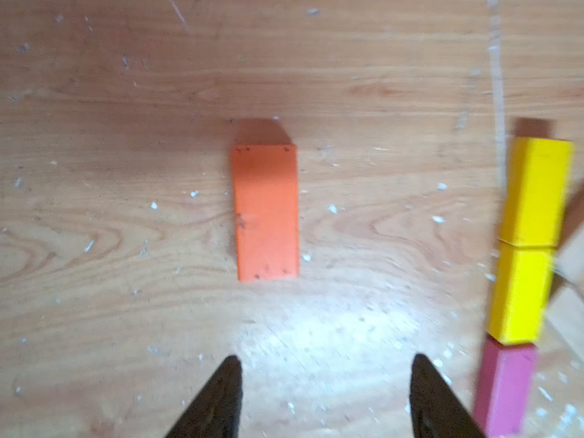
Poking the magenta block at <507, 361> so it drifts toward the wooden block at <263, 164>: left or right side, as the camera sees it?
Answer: right
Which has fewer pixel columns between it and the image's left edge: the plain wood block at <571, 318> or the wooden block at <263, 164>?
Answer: the wooden block
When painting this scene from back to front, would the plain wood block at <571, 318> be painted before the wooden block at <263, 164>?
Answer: yes
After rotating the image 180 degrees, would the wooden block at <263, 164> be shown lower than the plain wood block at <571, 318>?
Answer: yes
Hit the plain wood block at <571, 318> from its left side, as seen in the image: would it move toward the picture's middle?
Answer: no
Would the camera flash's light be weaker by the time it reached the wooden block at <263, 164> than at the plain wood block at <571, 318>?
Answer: no
